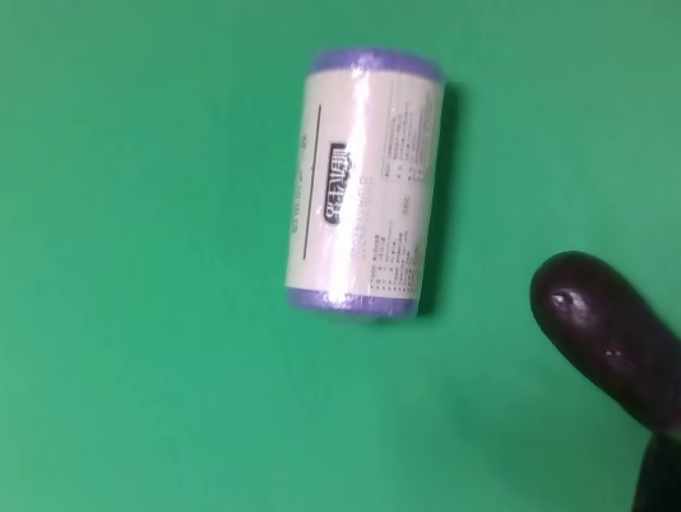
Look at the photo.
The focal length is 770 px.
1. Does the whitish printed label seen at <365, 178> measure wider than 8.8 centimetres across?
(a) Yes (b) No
b
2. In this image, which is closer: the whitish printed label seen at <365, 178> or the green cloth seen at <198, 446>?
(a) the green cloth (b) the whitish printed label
b
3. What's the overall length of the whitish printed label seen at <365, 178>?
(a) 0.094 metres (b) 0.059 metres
a
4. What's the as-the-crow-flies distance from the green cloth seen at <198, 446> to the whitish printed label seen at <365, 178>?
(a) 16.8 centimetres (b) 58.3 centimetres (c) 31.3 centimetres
a
